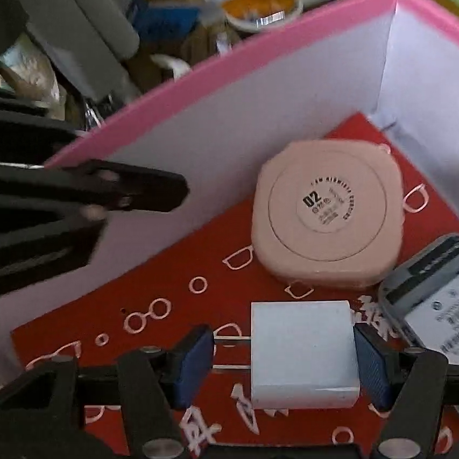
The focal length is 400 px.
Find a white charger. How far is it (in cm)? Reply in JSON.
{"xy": [304, 354], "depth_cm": 13.2}
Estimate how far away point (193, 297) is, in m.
0.21
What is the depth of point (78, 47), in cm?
70.8
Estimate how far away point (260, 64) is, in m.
0.15
